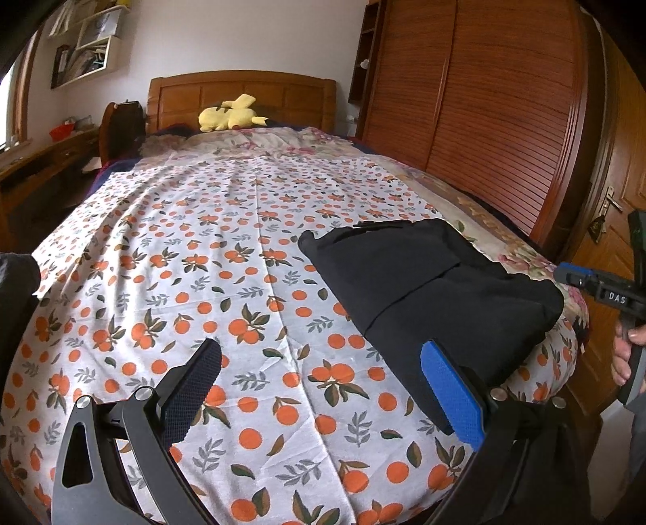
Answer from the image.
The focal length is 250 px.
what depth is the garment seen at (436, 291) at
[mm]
262

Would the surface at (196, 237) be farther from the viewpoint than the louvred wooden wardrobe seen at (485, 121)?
no

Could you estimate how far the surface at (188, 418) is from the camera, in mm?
70

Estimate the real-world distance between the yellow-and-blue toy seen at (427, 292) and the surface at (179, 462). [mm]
not visible

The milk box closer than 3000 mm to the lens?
no milk box visible

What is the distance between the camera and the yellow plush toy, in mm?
1365

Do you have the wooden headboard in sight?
yes

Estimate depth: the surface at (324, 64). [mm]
1559

